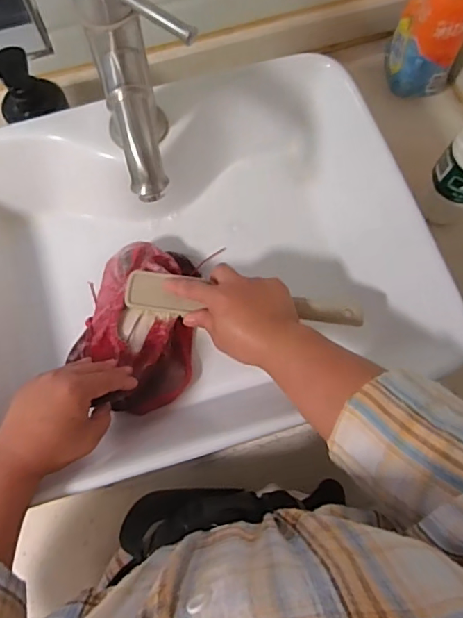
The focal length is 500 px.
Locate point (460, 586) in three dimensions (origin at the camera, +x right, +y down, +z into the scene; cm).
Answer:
(9.6, 11.5, 22.0)

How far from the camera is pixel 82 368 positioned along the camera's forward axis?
0.435 m

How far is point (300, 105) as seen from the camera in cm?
55.3

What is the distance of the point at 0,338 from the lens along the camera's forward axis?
53.0 cm

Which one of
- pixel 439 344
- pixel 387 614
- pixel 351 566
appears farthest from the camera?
pixel 439 344

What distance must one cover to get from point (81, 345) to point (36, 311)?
88 mm

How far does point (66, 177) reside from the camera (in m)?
0.540

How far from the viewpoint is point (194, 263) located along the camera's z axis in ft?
1.855

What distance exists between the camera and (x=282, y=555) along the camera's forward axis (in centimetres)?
25.6

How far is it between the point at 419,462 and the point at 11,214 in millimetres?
462

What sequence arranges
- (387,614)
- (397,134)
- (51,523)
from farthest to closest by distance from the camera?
1. (397,134)
2. (51,523)
3. (387,614)

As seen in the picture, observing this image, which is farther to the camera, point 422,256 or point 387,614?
point 422,256

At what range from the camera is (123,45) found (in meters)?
0.366

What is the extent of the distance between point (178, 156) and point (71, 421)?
0.287 m

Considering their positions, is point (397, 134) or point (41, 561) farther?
point (397, 134)

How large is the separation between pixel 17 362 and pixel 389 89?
1.926ft

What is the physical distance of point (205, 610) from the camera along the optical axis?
0.229 meters

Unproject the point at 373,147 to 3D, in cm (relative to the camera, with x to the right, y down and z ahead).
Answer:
(14.5, -16.6, 50.0)

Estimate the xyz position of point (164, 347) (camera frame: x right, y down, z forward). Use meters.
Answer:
(-0.069, 0.038, 0.504)

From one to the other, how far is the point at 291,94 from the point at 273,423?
1.206 ft

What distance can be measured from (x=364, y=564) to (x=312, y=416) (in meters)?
0.160

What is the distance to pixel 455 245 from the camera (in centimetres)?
62.0
